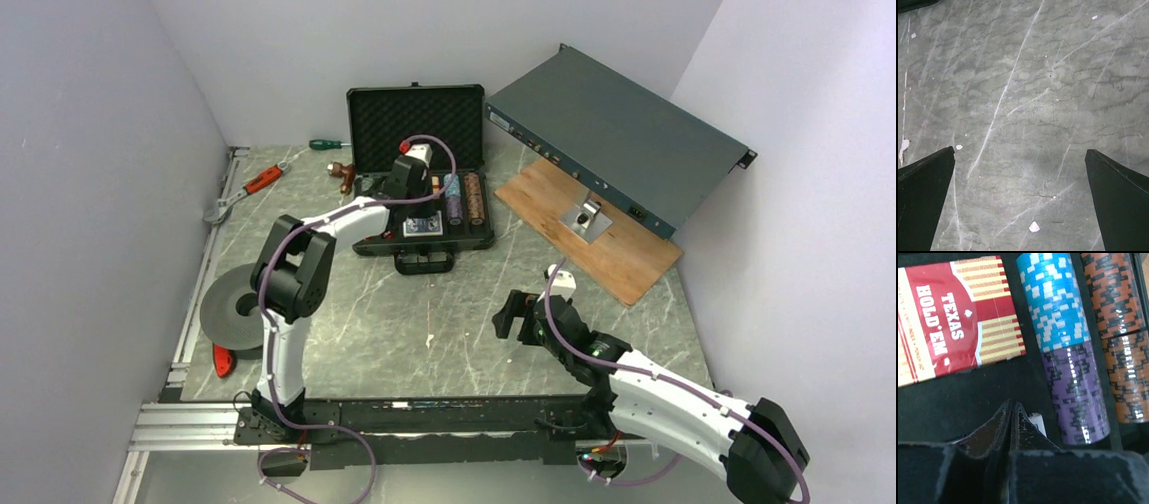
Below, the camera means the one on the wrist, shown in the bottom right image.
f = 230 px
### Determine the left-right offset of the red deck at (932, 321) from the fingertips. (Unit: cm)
4.7 centimeters left

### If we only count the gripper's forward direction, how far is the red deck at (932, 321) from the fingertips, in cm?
2.8 centimeters

